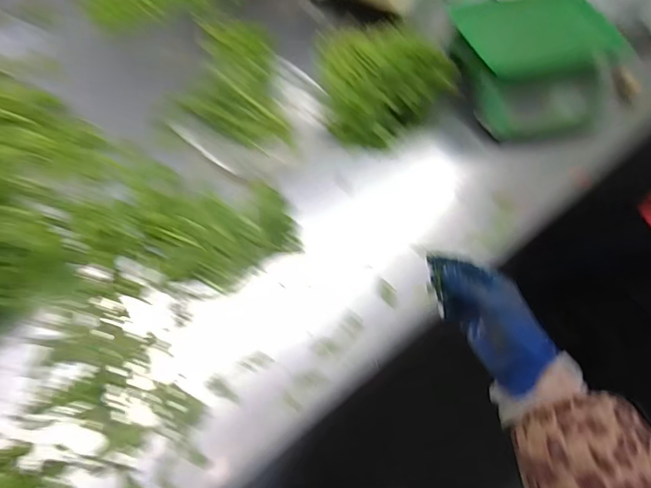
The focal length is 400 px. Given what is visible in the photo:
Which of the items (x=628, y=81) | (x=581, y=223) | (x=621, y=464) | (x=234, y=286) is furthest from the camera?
(x=581, y=223)

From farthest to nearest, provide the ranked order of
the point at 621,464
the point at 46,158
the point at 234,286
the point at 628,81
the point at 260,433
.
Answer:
the point at 628,81 → the point at 46,158 → the point at 234,286 → the point at 260,433 → the point at 621,464

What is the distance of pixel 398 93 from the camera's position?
0.69 m

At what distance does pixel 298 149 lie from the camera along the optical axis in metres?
0.71

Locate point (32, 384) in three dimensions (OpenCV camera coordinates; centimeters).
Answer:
(-36.5, 17.5, 50.2)

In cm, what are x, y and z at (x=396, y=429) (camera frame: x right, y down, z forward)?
(14.5, 37.8, 82.2)

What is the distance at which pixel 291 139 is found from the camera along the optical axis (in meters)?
0.72

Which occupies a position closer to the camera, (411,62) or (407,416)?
(411,62)

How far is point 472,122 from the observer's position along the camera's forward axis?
0.77 meters

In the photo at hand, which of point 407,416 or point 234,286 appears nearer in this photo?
point 234,286

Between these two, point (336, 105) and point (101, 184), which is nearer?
point (101, 184)

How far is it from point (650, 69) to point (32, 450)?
1.31 metres

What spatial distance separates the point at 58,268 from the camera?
1.830 feet

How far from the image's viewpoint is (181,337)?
1.781ft

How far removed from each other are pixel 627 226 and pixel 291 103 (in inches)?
36.52

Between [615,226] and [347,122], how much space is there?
2.773ft

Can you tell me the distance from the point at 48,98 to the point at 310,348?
65.8cm

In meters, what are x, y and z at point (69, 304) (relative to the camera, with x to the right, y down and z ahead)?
(-0.355, 0.084, 0.558)

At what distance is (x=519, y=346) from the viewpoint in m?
0.35

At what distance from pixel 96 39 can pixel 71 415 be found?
2.343ft

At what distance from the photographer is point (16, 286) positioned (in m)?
0.55

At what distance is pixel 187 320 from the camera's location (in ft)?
1.81

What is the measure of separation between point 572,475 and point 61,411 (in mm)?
538
